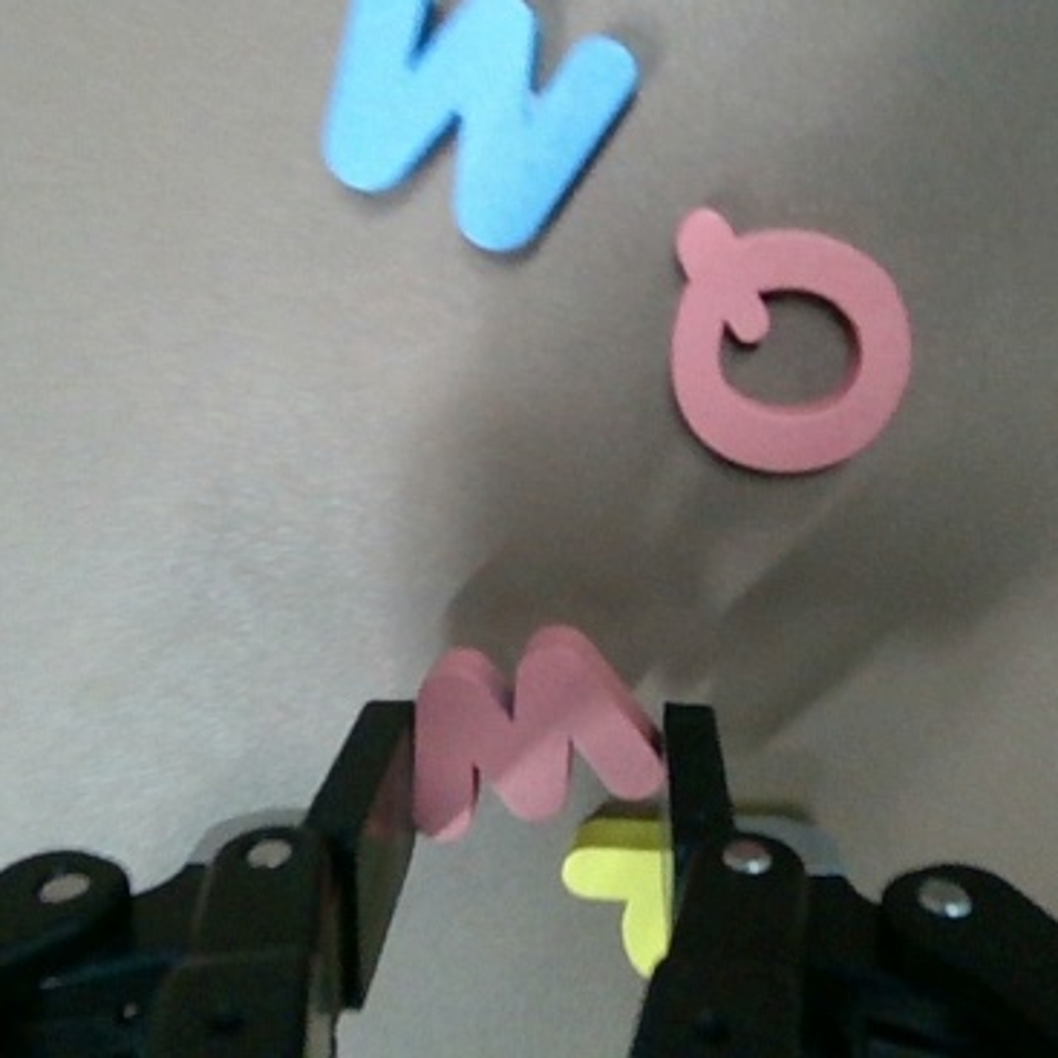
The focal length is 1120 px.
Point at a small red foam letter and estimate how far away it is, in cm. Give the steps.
Position in the image: (497, 733)
Edges: (415, 751), (638, 703)
Apparent span = sqrt((638 - 415)^2 + (751 - 703)^2) = 228 px
Physical span ≈ 3.1 cm
Depth = focal length * physical span / apparent span = 1120 * 3.1 / 228 = 15.2 cm
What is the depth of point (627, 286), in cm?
15.7
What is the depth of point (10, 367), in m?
0.166
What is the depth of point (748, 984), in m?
0.090
